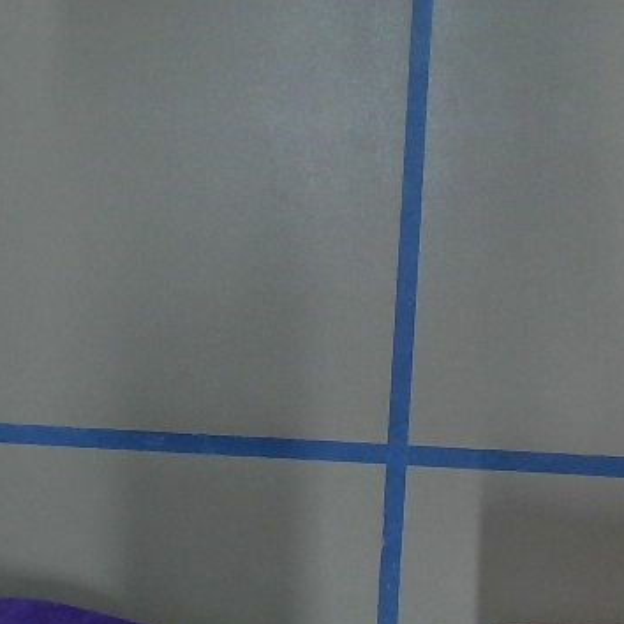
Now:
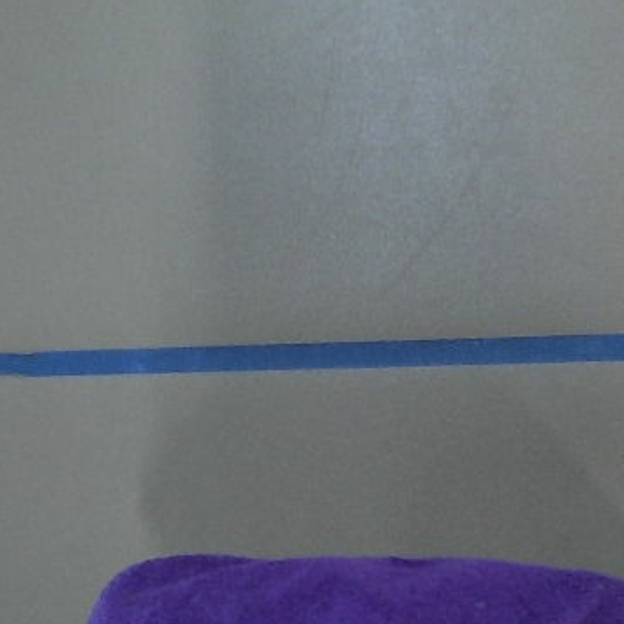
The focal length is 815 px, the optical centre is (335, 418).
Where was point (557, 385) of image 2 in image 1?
[130, 466]
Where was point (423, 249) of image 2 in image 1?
[45, 356]
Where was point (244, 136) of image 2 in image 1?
out of view
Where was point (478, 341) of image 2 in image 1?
[77, 429]
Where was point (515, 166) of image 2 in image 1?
[118, 299]
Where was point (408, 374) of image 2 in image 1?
[24, 449]
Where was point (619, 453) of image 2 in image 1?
[168, 521]
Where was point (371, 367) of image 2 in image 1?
out of view
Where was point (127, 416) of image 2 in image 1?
out of view
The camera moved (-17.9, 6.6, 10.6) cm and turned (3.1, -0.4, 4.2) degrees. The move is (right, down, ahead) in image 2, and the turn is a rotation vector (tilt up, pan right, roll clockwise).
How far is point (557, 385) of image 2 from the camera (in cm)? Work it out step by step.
In image 1: (130, 466)
Lens distortion: small
With the camera's turn undone = (130, 466) rotated by (-3.1, 0.4, -4.2) degrees = (141, 525)
Parallax in x = 141 - 557 = -416 px
Pixels from centre = 141 - 335 = -194 px
Depth = (focal length * move right - pixels from centre * move ahead) / parallax = (815 * (-17.9) - (-194) * 10.6) / (-416) = (-14588.5 - (-2056.4)) / (-416) = -12532.1 / (-416) = 30.1 cm
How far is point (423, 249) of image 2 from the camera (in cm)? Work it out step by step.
In image 1: (45, 356)
Lens distortion: small
With the camera's turn undone = (45, 356) rotated by (-3.1, 0.4, -4.2) degrees = (50, 421)
Parallax in x = 50 - 423 = -373 px
Pixels from centre = 50 - 335 = -285 px
Depth = (focal length * move right - pixels from centre * move ahead) / parallax = (815 * (-17.9) - (-285) * 10.6) / (-373) = (-14588.5 - (-3021)) / (-373) = -11567.5 / (-373) = 31.0 cm
